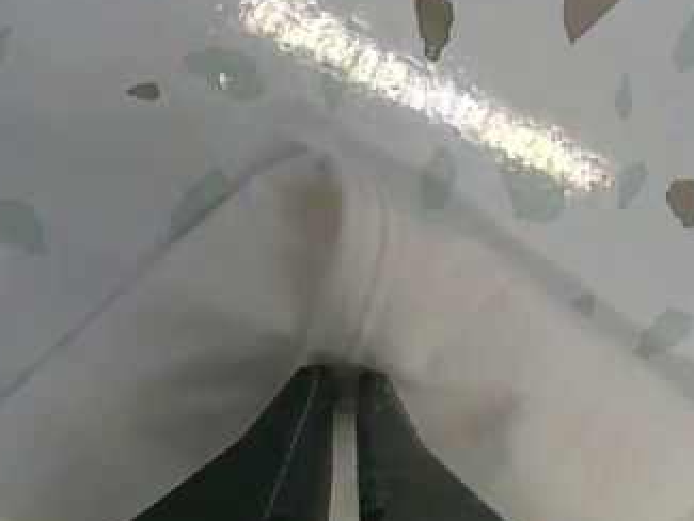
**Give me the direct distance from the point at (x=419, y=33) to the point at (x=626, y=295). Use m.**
0.072

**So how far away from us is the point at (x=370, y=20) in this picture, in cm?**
14.7

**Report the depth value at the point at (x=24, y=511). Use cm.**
15.3

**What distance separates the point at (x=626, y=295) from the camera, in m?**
0.174

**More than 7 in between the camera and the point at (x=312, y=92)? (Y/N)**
N

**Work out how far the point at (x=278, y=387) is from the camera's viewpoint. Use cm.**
15.5

